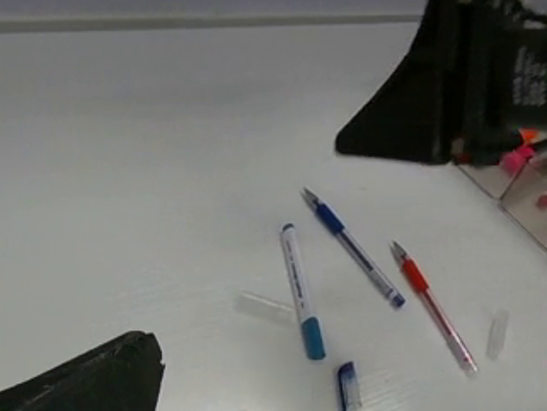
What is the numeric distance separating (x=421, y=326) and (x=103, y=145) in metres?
0.295

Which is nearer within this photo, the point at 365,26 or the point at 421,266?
the point at 421,266

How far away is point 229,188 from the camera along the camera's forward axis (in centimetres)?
56.9

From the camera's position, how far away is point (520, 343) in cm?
51.8

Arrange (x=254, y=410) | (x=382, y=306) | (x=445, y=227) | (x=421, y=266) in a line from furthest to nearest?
(x=445, y=227) → (x=421, y=266) → (x=382, y=306) → (x=254, y=410)

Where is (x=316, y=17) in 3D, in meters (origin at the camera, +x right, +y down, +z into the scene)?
(0.051, -0.214, 0.790)

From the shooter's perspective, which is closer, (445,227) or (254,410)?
(254,410)

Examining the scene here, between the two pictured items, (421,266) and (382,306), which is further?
(421,266)

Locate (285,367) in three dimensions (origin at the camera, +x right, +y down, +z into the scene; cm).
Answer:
(0.9, 11.3, 46.2)

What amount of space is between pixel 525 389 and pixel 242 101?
0.365 meters

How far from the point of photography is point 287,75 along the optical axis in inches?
27.33

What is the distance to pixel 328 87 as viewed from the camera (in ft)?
2.287

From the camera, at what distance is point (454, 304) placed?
1.747ft

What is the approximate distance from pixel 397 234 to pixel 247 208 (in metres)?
0.131

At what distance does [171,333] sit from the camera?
464 millimetres

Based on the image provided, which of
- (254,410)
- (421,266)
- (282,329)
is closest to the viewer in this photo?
(254,410)

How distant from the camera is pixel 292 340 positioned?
18.88 inches

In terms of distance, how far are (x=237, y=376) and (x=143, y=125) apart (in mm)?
249

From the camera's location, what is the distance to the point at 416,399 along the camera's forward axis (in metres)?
0.464

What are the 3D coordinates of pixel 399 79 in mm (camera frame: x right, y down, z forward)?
(71, -70, 376)

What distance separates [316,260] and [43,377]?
42.5cm

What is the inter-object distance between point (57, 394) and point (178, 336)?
361 millimetres

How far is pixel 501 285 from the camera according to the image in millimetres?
558
